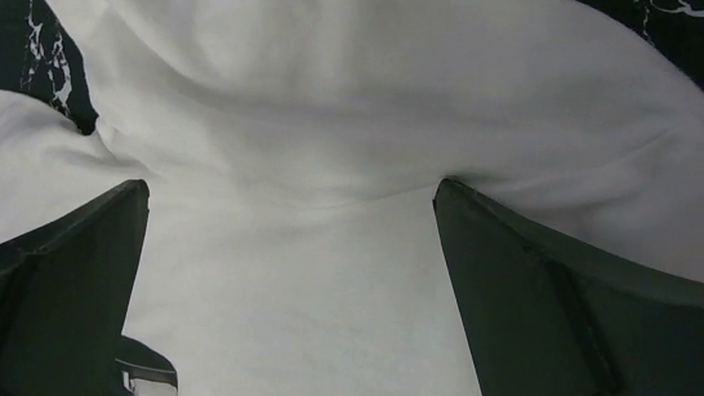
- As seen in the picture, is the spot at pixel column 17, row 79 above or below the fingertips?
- above
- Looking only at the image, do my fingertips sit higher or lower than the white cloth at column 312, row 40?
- lower
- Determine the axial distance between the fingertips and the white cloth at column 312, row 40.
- 5.2 centimetres
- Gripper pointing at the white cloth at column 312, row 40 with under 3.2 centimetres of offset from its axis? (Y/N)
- Y
